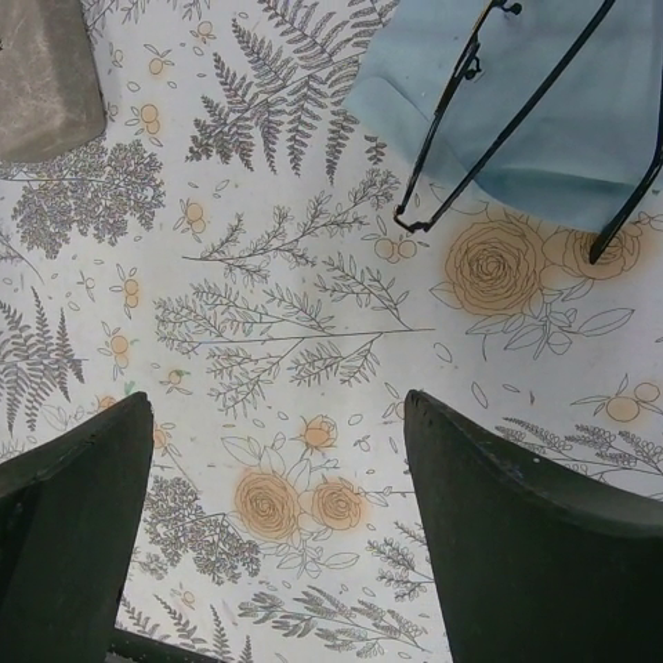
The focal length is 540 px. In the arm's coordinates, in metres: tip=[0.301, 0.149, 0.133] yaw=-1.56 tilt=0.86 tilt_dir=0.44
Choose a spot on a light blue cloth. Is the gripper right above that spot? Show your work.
Light blue cloth: pixel (575, 159)
Where the gripper would land: (391, 352)
Error right in the picture ≈ 0.074 m
Error up in the picture ≈ 0.079 m
Picture right, in the arm's axes = (cos(yaw), sin(yaw)) = (cos(-1.56), sin(-1.56)) = (0.011, -1.000)
Picture up, in the arm's axes = (-sin(yaw), cos(yaw)) = (1.000, 0.011)
Move = error right · picture right + error up · picture up = 0.074 · (0.011, -1.000) + 0.079 · (1.000, 0.011) = (0.080, -0.073) m
Goal = tip + move = (0.301, 0.149) + (0.080, -0.073) = (0.381, 0.076) m
Distance to move = √(0.080² + (-0.073)²) = 0.108 m
Lined up (within 0.02 m)? 0.108 ≥ 0.02, so no
